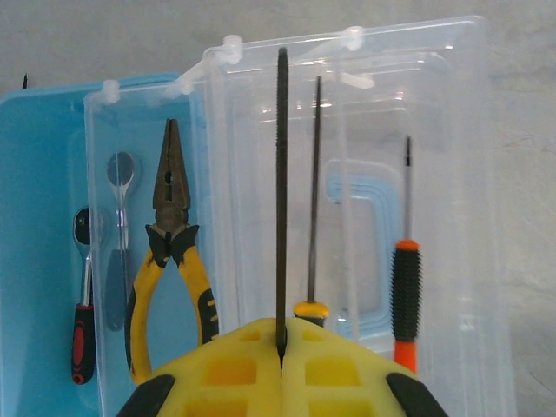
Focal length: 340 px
Comparing how far pixel (162,197) and pixel (373,95) are from the camera, the nearer is pixel (162,197).
distance from pixel (269,262) to pixel (162,197) is roughly 113 millimetres
distance from pixel (225,160) to pixel (440,215) is roughly 181 millimetres
Pixel (482,207) and pixel (344,210) sit about 107 millimetres from each other.
